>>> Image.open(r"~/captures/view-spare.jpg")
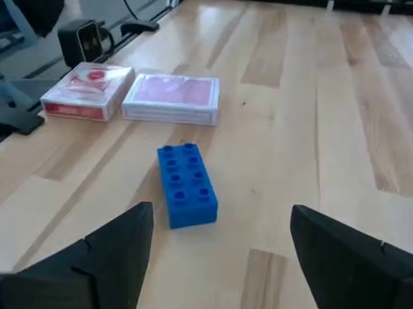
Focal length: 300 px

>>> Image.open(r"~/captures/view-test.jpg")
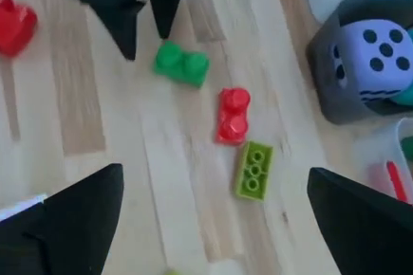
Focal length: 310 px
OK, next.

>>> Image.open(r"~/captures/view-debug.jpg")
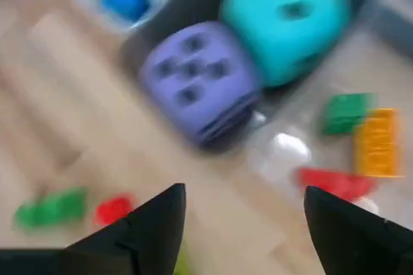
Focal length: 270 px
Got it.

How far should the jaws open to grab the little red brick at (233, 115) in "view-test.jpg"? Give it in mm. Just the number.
33
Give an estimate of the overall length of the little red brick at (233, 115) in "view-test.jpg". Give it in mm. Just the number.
67
